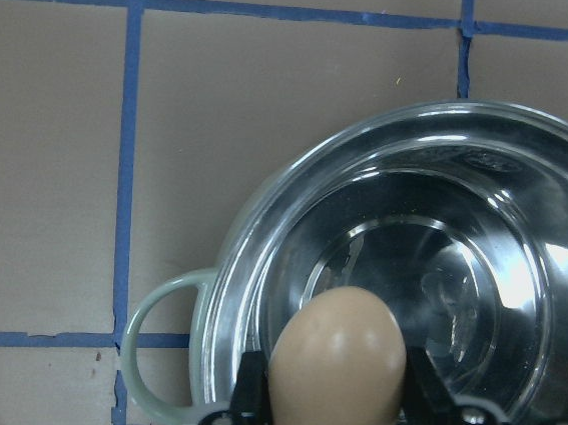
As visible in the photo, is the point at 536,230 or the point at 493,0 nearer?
the point at 536,230

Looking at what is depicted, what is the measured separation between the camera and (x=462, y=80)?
0.347 metres

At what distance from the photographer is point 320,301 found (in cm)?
14.5

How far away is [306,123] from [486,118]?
149 mm

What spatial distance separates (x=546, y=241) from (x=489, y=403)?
0.114 meters

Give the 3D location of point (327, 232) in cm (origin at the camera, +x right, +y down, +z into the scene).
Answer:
(2.8, 1.3, 29.8)

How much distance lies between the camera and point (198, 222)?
33.2 cm

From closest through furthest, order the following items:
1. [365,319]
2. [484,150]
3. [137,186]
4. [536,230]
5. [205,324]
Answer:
1. [365,319]
2. [205,324]
3. [484,150]
4. [536,230]
5. [137,186]

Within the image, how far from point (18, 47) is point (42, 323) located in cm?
19.1

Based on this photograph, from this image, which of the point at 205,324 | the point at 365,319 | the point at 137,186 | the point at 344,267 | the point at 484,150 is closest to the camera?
the point at 365,319

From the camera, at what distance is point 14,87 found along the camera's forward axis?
0.324m

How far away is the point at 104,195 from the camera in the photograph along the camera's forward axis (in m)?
0.328

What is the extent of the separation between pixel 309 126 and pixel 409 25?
0.108 m

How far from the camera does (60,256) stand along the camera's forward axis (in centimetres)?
32.6

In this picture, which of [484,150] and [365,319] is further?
[484,150]

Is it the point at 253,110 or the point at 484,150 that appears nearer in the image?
the point at 484,150

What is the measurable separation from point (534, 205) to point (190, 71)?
240 mm

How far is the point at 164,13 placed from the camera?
331 millimetres

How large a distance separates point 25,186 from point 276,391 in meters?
0.265

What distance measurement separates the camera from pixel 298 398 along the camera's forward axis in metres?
0.133

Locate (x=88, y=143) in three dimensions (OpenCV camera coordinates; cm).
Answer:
(-13.6, -4.8, 32.7)

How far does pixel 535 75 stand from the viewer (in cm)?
35.1

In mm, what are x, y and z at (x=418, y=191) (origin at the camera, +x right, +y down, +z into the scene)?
(85, -13, 290)
